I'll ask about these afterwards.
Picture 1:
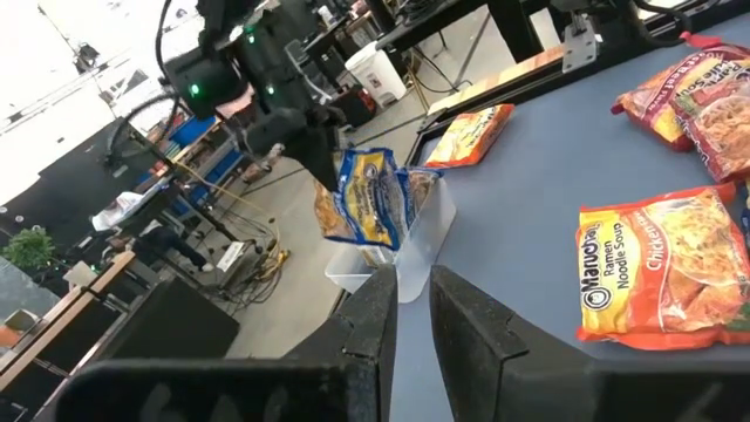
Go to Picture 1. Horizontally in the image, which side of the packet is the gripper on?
left
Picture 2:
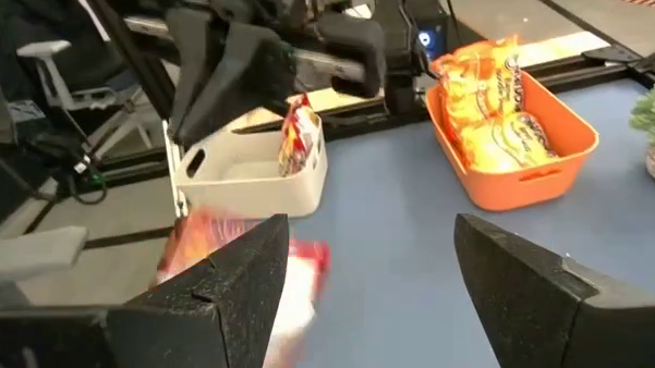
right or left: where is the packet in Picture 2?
right
